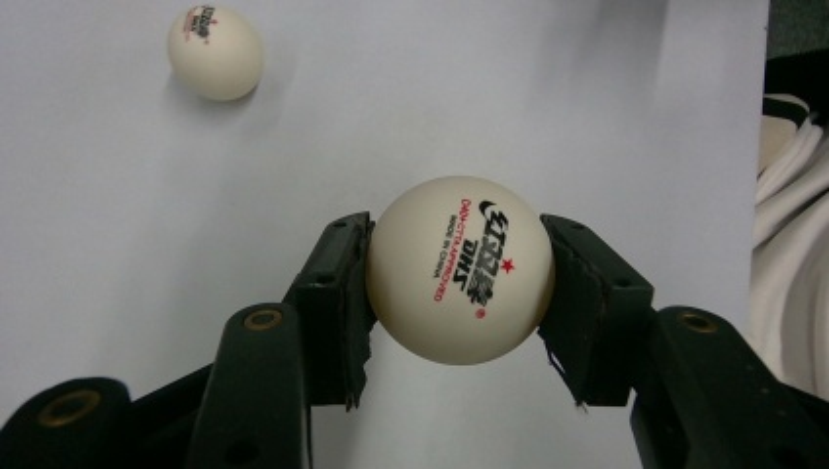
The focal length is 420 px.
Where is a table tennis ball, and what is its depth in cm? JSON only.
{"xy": [458, 264], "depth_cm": 6.5}
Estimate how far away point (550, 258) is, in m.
0.07
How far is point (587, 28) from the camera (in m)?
0.23
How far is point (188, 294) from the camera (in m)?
0.19
